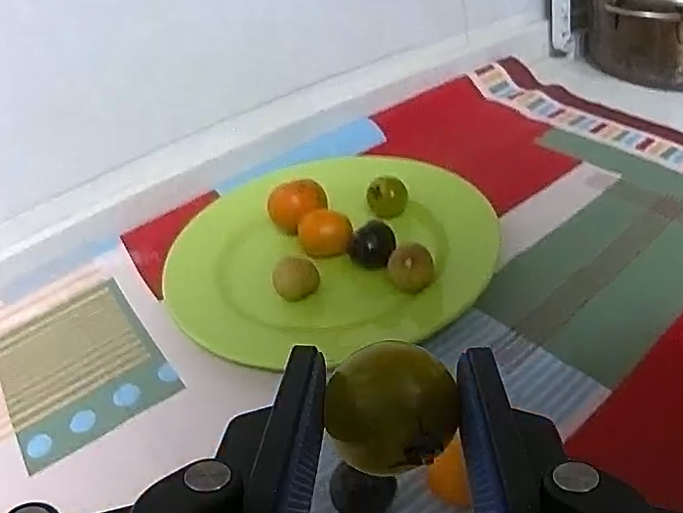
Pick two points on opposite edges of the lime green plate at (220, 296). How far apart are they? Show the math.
True size: about 21.6 cm
Edge pixels: (166, 304), (496, 216)
Size in pixels = sqrt((496 - 166)^2 + (304 - 216)^2) = 342 px
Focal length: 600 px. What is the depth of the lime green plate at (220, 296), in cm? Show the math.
Distance from the camera = focal length * true size / size in pixels = 600 * 21.6 / 342 = 37.9 cm
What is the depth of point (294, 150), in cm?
50.0
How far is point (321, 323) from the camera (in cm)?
33.9
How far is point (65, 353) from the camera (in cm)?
33.8
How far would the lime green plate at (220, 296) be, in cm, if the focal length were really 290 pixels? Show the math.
Distance from the camera = focal length * true size / size in pixels = 290 * 21.6 / 342 = 18.3 cm
